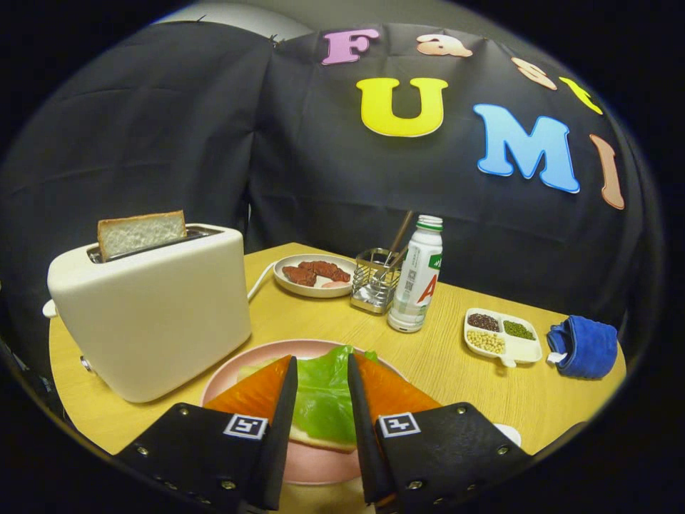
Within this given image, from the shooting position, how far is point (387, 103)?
23.54 inches

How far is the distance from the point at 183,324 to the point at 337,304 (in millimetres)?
294

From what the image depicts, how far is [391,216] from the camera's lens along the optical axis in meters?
0.684

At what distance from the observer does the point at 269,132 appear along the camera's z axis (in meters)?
0.805

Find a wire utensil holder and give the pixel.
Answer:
(377, 283)

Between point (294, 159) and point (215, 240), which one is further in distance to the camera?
point (294, 159)

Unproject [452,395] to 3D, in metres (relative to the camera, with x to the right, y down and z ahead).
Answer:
(0.137, 0.186, 0.210)

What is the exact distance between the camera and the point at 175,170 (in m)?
0.614

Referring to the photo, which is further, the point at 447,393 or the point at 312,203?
the point at 312,203

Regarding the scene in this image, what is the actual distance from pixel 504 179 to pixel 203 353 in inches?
30.90

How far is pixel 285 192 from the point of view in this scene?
0.833 m

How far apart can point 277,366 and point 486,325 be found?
38.4 cm

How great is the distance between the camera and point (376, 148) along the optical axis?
656 mm

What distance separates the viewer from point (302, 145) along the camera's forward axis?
75.7 centimetres

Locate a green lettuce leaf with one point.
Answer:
(322,395)

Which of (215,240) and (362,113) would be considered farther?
(362,113)

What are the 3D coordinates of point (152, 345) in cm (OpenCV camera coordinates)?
(-16.6, 8.8, 14.0)

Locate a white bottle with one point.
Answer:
[419,274]

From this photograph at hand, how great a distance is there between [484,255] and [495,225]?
10.4cm

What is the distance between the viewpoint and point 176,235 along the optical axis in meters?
0.208

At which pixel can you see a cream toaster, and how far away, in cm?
(154, 320), 14.4 cm

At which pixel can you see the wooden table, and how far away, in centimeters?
(447,358), 28.5 centimeters

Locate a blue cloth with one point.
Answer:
[584,348]
